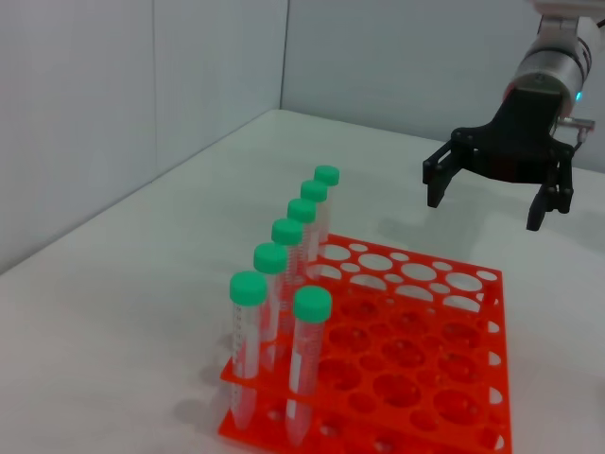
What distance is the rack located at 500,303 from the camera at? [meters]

~0.442 metres

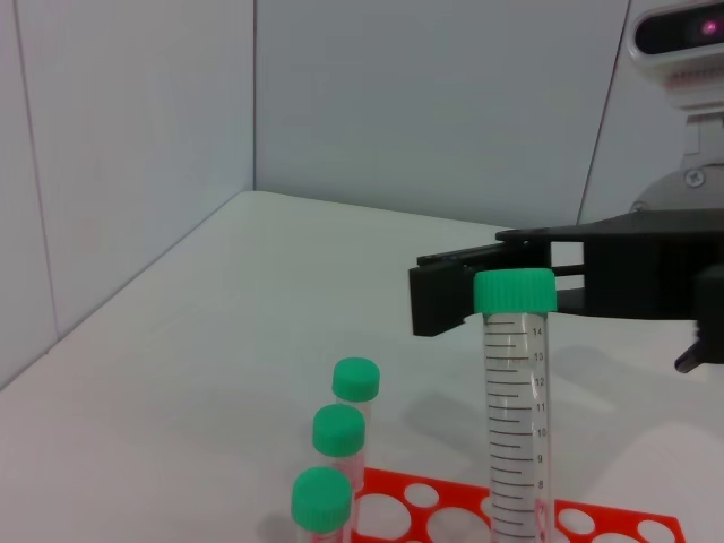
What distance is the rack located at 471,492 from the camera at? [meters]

~0.330 metres

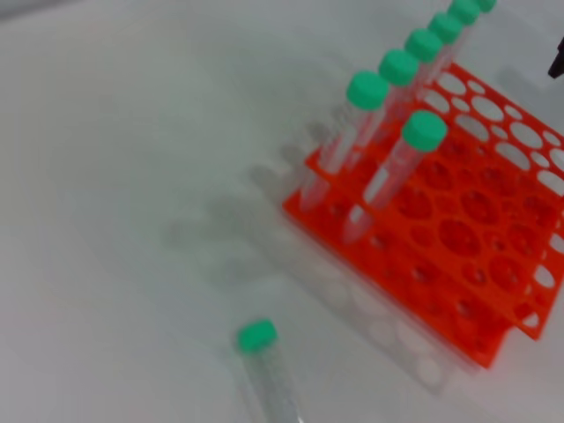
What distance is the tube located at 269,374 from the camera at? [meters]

~0.295 metres

